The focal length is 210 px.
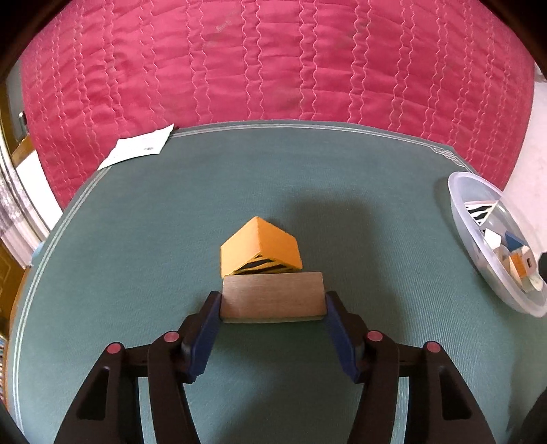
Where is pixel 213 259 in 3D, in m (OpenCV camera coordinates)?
(-0.047, 0.015, 0.155)

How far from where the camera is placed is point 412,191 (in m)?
0.213

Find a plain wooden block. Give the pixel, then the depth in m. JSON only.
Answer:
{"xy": [272, 302], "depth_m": 0.113}

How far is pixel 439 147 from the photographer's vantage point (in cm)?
32.8

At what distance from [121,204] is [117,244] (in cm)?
6.8

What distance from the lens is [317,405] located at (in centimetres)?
9.0

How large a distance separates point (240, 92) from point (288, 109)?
96 mm

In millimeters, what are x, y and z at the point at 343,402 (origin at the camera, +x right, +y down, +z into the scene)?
(40, 94, 89)

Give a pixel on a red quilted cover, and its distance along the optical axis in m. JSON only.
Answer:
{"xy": [274, 61], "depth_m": 0.274}

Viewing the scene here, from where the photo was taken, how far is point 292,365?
10.7 cm

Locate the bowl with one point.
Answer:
[458,191]

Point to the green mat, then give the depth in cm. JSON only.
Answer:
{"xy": [154, 239], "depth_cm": 16.9}

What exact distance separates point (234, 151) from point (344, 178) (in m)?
0.149

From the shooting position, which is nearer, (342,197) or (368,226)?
(368,226)

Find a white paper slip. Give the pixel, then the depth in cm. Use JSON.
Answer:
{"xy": [140, 147], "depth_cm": 29.4}

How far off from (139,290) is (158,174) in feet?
0.561

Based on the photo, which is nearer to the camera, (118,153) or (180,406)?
(180,406)

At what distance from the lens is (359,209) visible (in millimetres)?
189

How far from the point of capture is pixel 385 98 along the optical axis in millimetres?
314

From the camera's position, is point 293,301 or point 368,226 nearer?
point 293,301

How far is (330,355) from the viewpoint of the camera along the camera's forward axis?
0.109 meters

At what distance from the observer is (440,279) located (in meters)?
0.136
